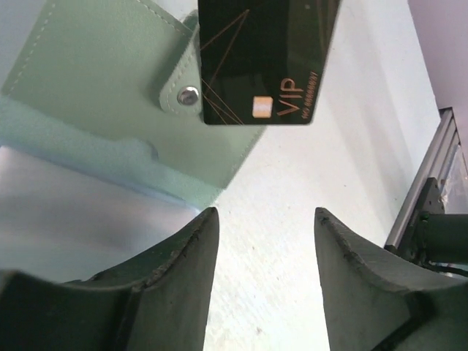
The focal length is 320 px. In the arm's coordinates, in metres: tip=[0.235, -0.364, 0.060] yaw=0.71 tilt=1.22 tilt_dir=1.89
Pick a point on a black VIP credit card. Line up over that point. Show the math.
Black VIP credit card: at (266, 36)
Where the gripper would land: (203, 217)
Error right in the picture ≈ -0.025 m (measured in the arm's xy plane; from this camera angle, the point appears right of the landing spot)
Error up in the picture ≈ 0.069 m
Picture right, in the arm's axes = (cos(yaw), sin(yaw)) = (cos(0.71), sin(0.71)) = (0.758, 0.652)
Picture up, in the arm's axes = (-sin(yaw), cos(yaw)) = (-0.652, 0.758)
Move = error right × picture right + error up × picture up = -0.025 × (0.758, 0.652) + 0.069 × (-0.652, 0.758) = (-0.064, 0.036) m
New position = tip + move = (0.235, -0.364) + (-0.064, 0.036) = (0.171, -0.328) m
Distance to move = √((-0.064)² + 0.036²) = 0.073 m
Lined up to begin with (within 0.02 m)? 0.073 ≥ 0.02, so no
